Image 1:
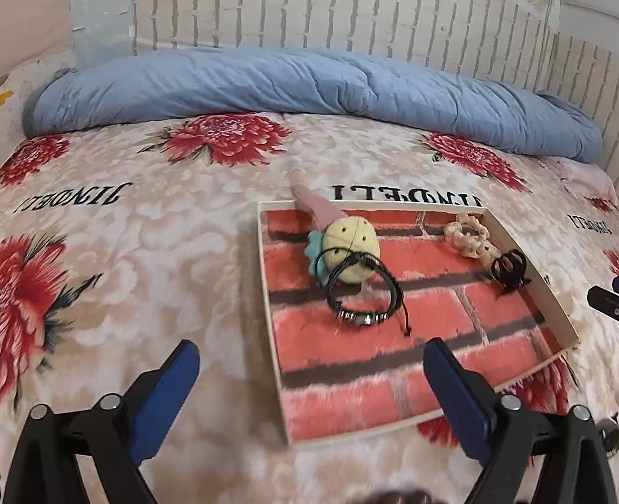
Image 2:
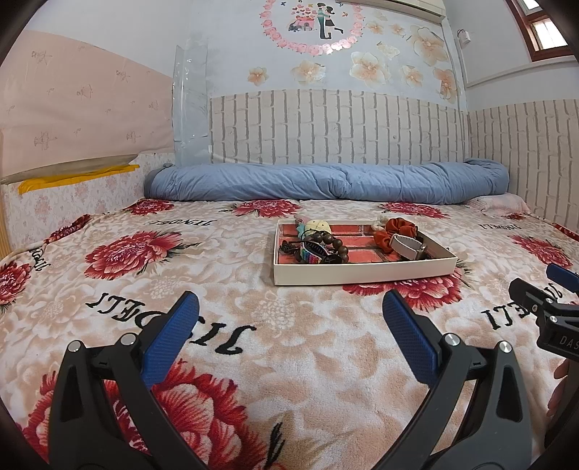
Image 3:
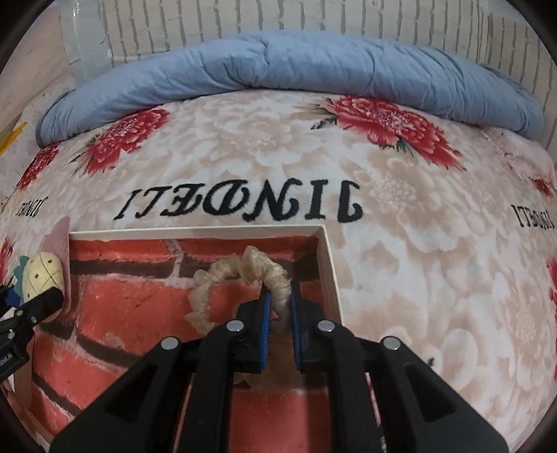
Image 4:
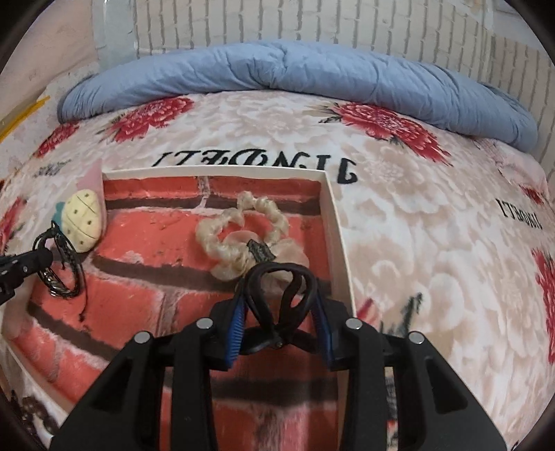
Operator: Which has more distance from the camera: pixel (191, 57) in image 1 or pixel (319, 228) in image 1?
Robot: Farther: pixel (191, 57) in image 1
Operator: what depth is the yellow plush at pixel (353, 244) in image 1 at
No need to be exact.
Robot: It's roughly 26 cm from the lens.
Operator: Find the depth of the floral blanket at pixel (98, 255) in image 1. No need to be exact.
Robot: Looks like 27 cm.
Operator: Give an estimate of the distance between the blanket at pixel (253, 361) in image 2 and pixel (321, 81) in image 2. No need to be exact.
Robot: About 145 cm, straight-line.
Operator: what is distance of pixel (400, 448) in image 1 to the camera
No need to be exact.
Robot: Looks like 17 cm.
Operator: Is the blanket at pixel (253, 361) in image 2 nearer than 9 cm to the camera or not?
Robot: No
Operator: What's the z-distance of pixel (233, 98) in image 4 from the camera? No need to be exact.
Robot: 44 cm from the camera.
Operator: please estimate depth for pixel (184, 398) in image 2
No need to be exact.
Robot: 13 cm, roughly.
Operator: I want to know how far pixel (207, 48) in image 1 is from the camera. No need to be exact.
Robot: It's about 72 cm away.
